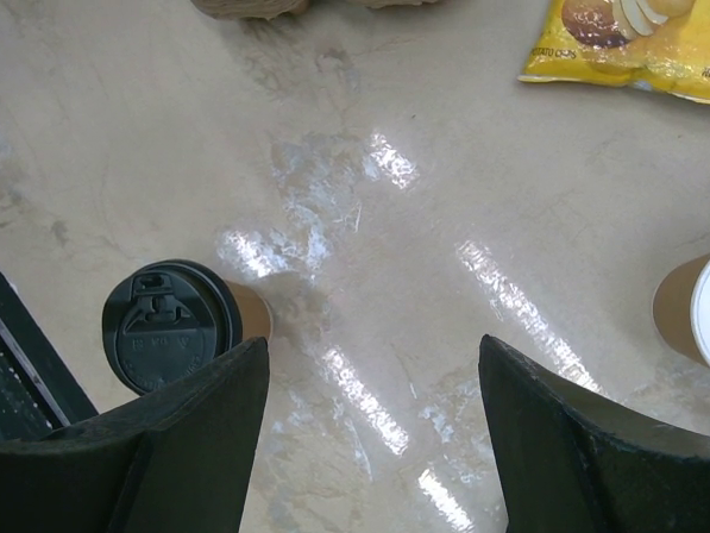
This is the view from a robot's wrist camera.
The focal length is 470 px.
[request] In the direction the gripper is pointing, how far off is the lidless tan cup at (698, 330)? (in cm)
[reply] About 5.1 centimeters
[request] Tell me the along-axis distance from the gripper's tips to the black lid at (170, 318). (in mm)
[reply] About 82 millimeters
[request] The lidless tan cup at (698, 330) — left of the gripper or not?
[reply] Nope
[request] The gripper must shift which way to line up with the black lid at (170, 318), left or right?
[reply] Left
